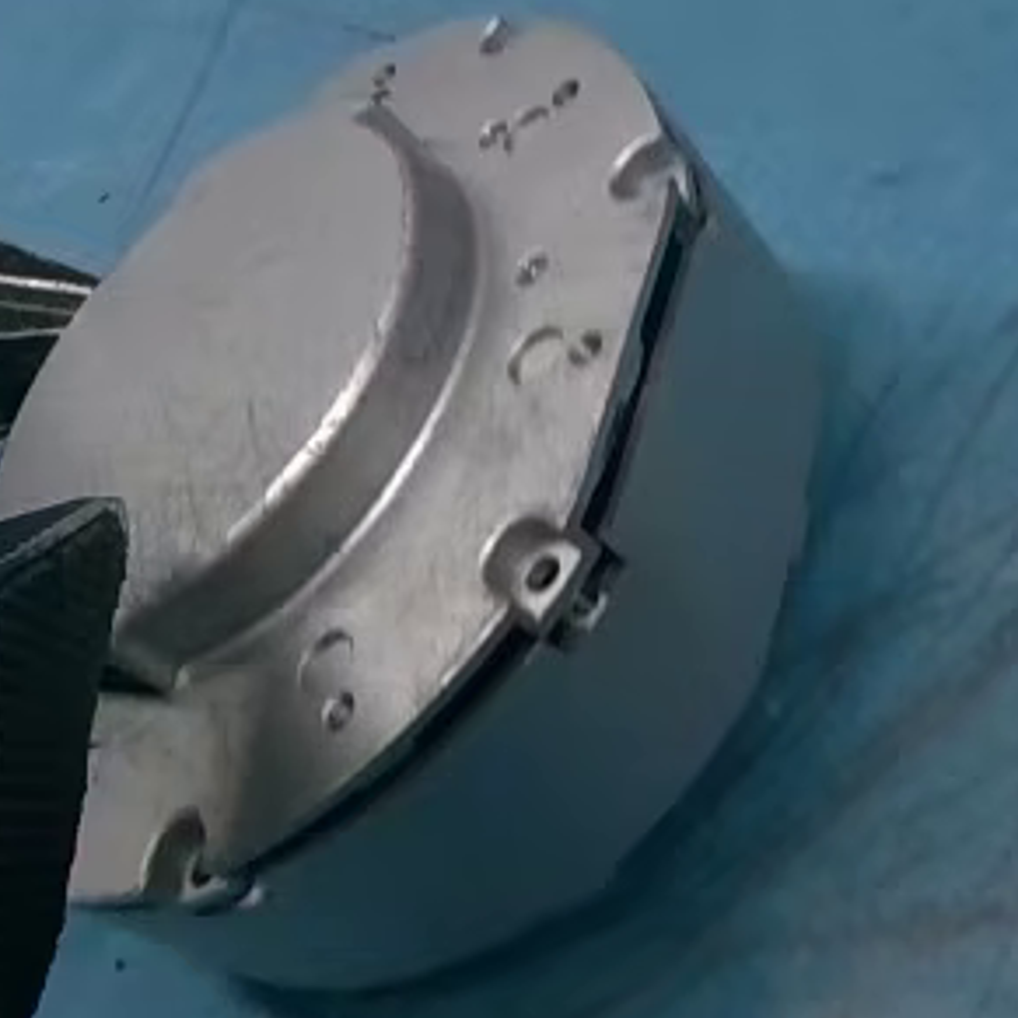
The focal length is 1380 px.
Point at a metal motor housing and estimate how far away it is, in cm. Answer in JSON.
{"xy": [446, 386], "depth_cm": 11.3}
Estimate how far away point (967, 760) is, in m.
0.124
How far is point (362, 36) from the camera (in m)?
0.248
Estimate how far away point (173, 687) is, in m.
0.120
